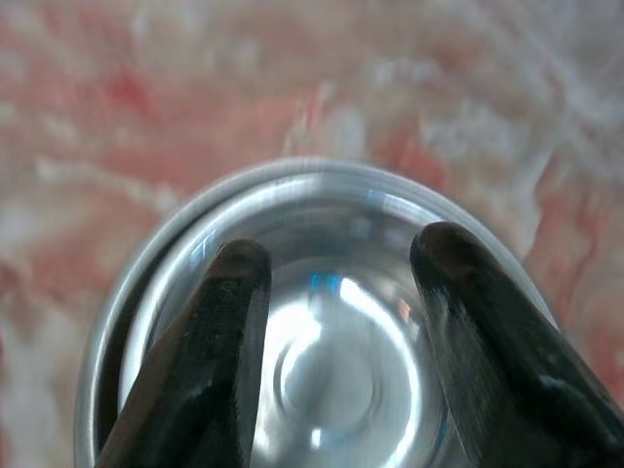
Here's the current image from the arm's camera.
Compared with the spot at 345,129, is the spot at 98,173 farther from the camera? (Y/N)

N

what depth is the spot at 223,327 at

The spot at 223,327 has a depth from the camera of 2.5in.

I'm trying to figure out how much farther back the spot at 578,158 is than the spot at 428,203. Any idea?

Relative to the camera, the spot at 578,158 is deeper than the spot at 428,203 by 4.3in.

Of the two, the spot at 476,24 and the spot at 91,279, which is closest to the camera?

In this photo, of the spot at 476,24 and the spot at 91,279, the one closer to the camera is the spot at 91,279.

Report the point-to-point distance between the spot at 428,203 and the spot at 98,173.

The Euclidean distance from the spot at 428,203 to the spot at 98,173 measures 6.8in.

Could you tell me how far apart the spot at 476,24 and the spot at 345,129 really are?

Going straight from the spot at 476,24 to the spot at 345,129 covers 8.4in.

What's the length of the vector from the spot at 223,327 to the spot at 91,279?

From the spot at 223,327 to the spot at 91,279 it is 5.8in.

